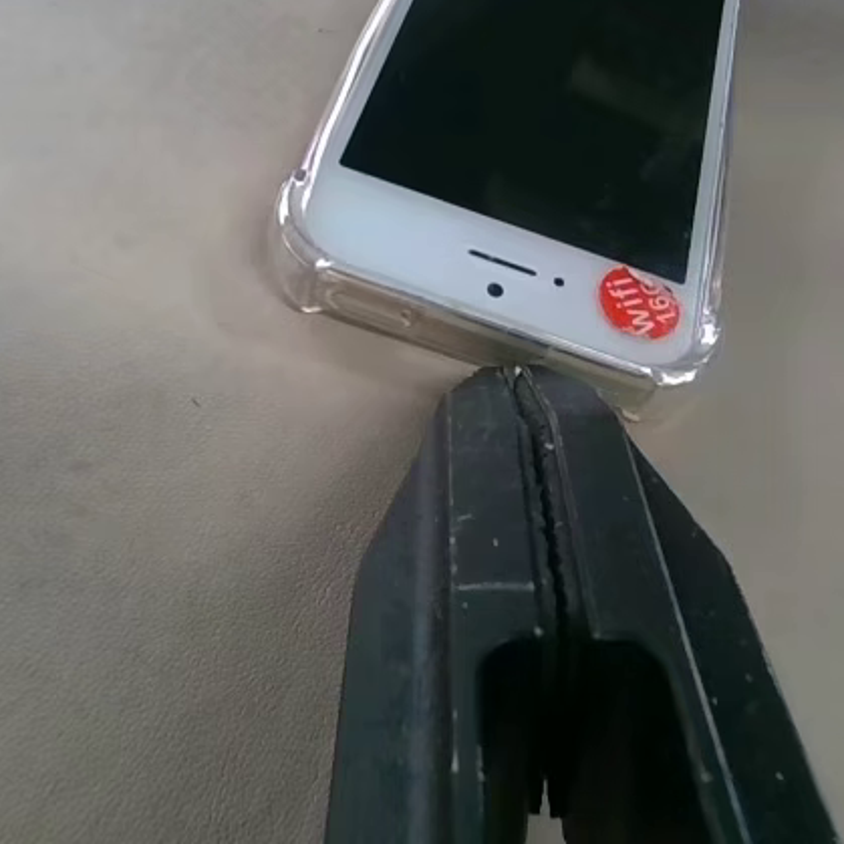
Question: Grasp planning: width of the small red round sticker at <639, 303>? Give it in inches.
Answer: 0.5 inches

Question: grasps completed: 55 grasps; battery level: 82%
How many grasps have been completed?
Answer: 55 grasps

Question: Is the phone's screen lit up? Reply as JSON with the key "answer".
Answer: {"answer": "no"}

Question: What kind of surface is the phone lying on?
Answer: a greyish-beige, leather-like surface

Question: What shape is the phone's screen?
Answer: rectangular

